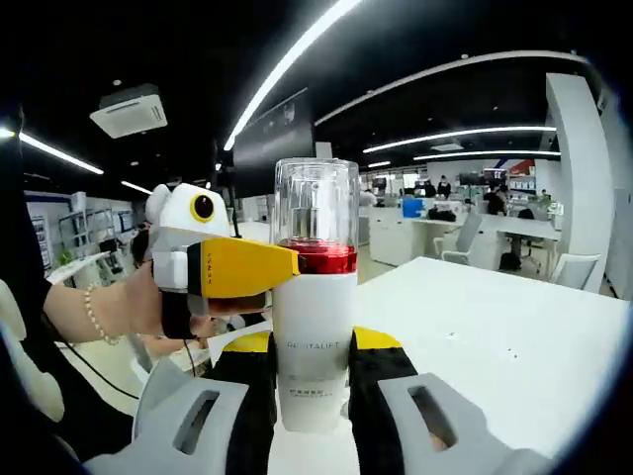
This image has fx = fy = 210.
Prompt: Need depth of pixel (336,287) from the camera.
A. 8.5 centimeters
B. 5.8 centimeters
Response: A

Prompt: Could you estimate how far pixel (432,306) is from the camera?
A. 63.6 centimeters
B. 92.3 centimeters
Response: A

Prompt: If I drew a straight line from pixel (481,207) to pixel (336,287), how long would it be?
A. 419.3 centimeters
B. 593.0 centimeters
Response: A

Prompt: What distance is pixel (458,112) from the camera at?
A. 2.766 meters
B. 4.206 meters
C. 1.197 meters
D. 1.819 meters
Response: A

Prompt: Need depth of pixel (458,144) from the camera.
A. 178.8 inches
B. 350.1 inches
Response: A

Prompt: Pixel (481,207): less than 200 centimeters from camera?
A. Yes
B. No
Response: B

